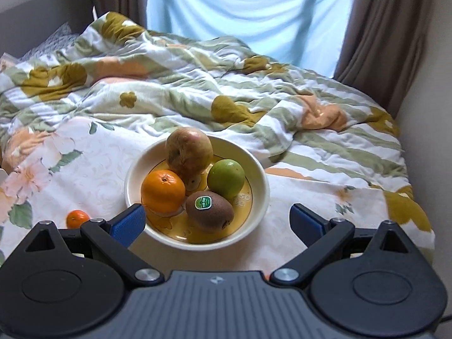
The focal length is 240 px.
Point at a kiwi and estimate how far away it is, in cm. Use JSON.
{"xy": [209, 212], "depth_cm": 26.9}
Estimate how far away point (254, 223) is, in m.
0.28
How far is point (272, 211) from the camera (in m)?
0.33
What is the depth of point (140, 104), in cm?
75.6
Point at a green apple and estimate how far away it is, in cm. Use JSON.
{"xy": [225, 176], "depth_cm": 30.5}
